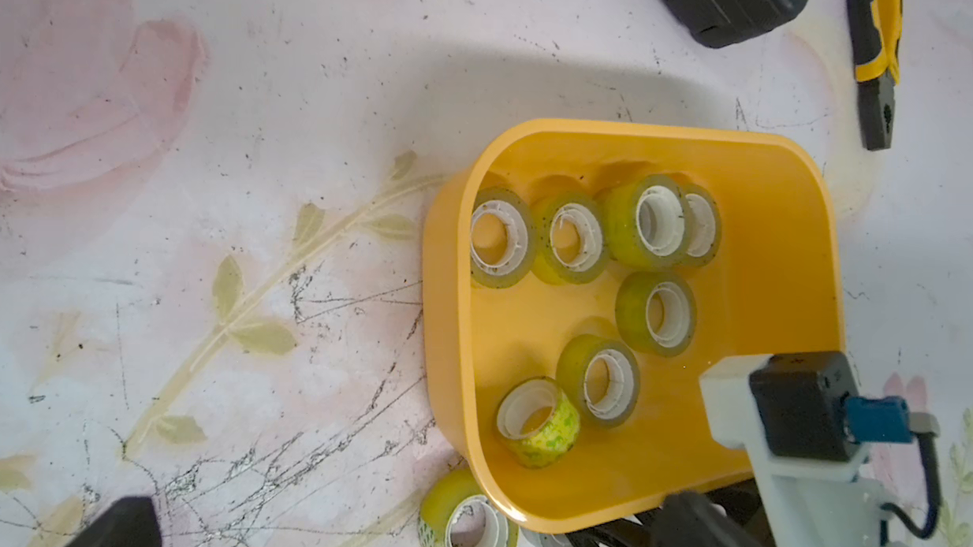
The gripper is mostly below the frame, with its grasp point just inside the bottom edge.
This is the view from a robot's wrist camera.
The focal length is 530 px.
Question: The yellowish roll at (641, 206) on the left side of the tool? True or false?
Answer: false

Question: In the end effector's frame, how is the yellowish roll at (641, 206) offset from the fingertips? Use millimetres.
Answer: right by 130 millimetres, down by 37 millimetres, forward by 208 millimetres

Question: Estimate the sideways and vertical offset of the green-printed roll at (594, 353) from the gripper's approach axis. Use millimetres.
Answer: right by 102 millimetres, down by 103 millimetres

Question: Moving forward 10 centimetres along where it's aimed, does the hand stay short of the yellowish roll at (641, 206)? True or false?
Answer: true

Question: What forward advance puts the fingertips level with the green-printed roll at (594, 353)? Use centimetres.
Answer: 17.0 centimetres

